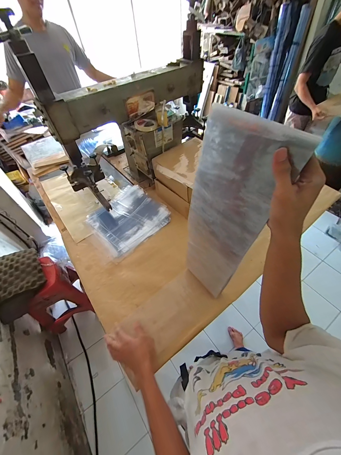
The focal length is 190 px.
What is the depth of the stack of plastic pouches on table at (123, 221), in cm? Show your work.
Endpoints: (105, 246), (162, 204)
True size ≈ 33.1 cm
Apparent size = √((162 - 105)² + (246 - 204)²) = 71 px
Depth = focal length · true size / apparent size = 190 · 33.1 / 71 = 88.6 cm
